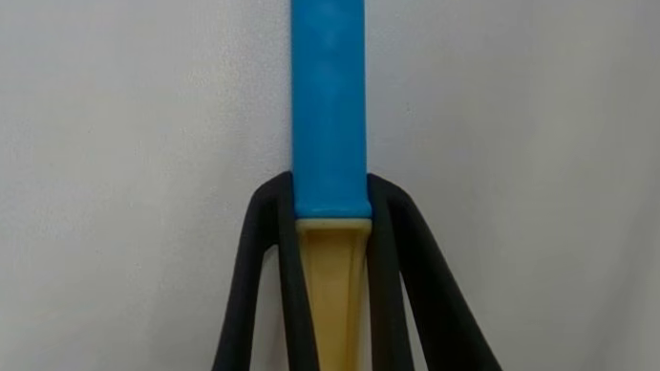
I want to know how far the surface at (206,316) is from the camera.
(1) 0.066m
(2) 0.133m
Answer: (2)
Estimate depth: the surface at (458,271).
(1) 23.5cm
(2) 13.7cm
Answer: (2)
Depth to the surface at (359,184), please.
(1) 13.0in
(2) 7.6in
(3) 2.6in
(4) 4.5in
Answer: (4)
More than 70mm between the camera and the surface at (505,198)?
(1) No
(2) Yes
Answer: (2)
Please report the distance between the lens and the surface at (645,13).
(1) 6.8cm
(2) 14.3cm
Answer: (2)
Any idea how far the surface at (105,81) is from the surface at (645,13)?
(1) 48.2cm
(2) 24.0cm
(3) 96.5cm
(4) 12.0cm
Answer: (4)
